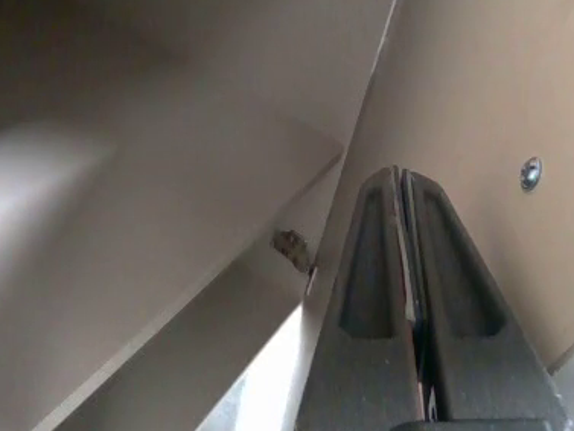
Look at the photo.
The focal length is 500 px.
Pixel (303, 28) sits 19in from the camera.
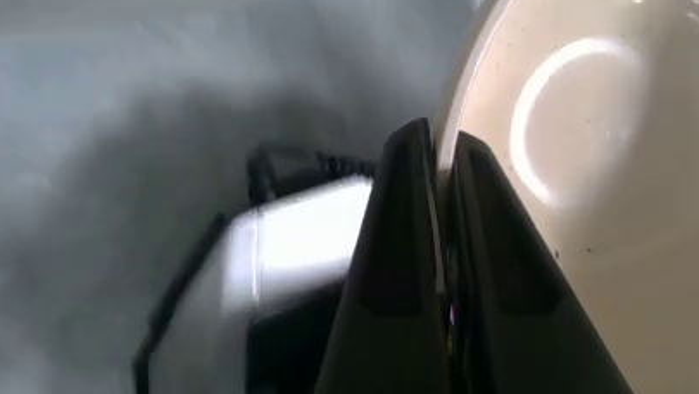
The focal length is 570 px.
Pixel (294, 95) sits 29in from the camera.
